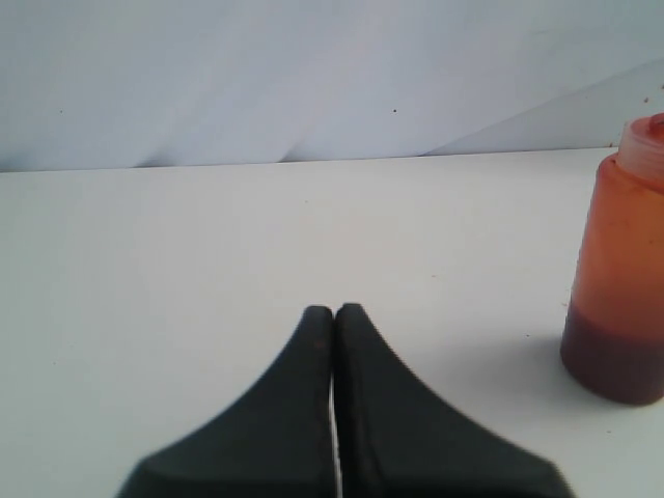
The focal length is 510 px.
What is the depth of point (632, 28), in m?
0.63
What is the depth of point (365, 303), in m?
0.43
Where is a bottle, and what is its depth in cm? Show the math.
Location: (619, 301)
Edges: (612, 154), (612, 399)
Span in the image = 399 − 154 = 245 px
Actual span ≈ 15.3 cm
Distance from the camera = focal length × actual span ÷ span in the image = 510 × 15.3 ÷ 245 = 31.8 cm
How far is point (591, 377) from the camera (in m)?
0.33
